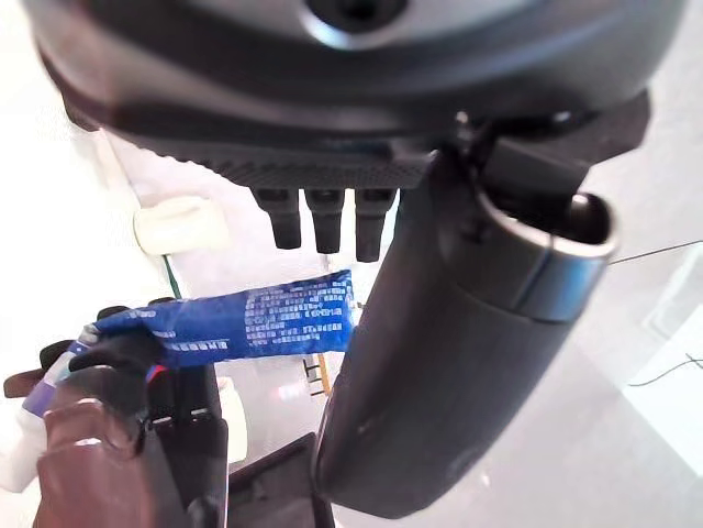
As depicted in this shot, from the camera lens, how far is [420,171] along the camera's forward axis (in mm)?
60

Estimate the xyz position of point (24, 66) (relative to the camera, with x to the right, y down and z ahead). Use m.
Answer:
(-0.343, -0.218, 0.335)

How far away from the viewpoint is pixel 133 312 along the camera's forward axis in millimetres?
165

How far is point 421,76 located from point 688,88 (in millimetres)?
918

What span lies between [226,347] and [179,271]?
523 millimetres

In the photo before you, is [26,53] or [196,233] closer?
[26,53]

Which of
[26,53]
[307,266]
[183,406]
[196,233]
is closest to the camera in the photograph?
[183,406]

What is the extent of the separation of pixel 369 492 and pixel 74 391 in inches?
4.40

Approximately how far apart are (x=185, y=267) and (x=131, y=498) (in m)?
0.560

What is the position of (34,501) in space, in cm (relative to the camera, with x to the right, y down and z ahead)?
(-23.2, 16.4, 23.5)

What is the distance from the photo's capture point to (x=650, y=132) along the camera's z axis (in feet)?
2.110

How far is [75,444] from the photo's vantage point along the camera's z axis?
0.347 feet

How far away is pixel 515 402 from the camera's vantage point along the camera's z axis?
66mm

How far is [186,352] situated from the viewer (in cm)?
16.3

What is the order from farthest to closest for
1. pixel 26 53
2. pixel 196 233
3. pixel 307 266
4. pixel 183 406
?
pixel 307 266
pixel 196 233
pixel 26 53
pixel 183 406

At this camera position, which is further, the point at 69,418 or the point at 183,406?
the point at 183,406

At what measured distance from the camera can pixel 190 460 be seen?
175 millimetres

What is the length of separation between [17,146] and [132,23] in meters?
0.455

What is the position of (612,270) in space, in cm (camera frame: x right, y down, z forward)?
(62.0, -1.4, 79.6)

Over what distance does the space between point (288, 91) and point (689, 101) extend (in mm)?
945

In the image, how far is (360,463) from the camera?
0.088 m

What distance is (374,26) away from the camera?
1.51 inches

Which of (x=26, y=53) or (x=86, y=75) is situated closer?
(x=86, y=75)
